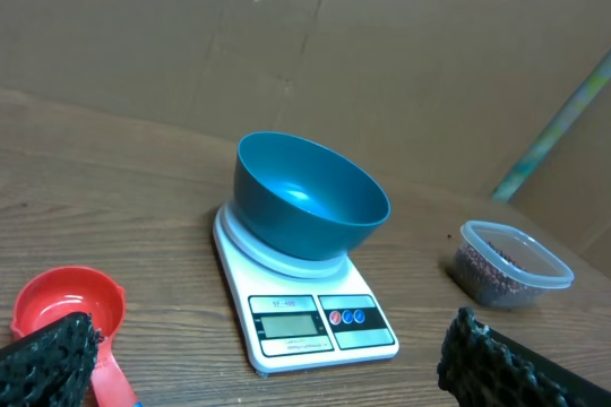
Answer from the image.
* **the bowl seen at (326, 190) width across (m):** 0.136
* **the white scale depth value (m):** 0.324
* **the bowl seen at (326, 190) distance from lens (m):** 0.456
